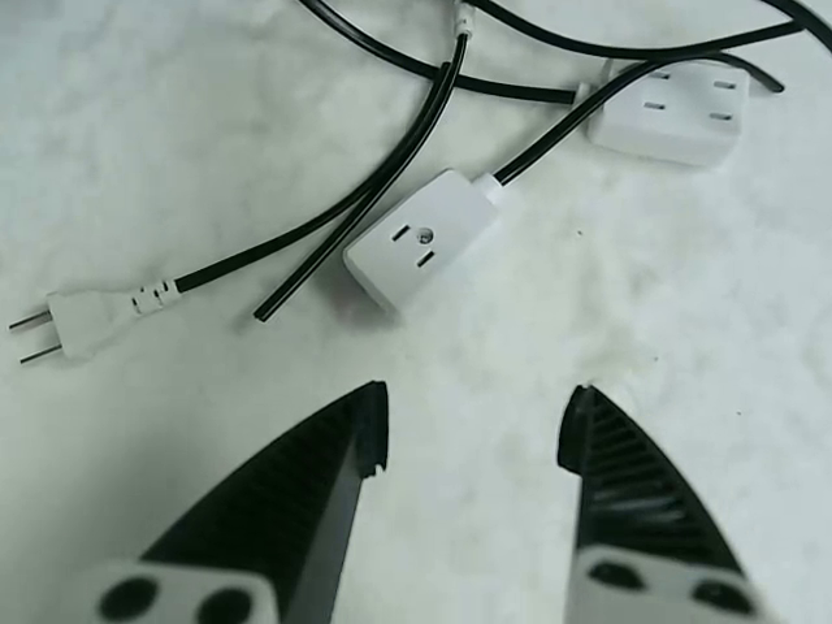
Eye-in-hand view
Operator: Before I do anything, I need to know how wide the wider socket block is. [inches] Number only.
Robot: 1.7
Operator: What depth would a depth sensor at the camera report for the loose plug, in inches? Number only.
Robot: 7.6
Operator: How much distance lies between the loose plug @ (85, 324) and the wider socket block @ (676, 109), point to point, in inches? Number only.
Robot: 8.2
